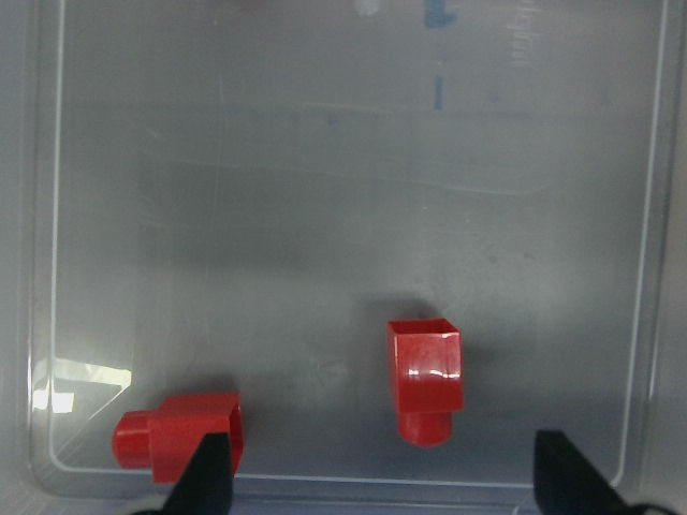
Operator: Find the left/right offset of the red block at pixel x=425, y=348 relative to the tips of the gripper. Answer in m. Number only. Use signs: + is right.
Robot: 0.024
Operator: Distance of the red block at pixel x=425, y=348 from the lens, in m? Number only.
Robot: 0.228
Operator: The red block at pixel x=425, y=348: how far above or below the gripper axis, as the wrist camera sees it, in m? Number only. Count down as positive.
Robot: -0.010
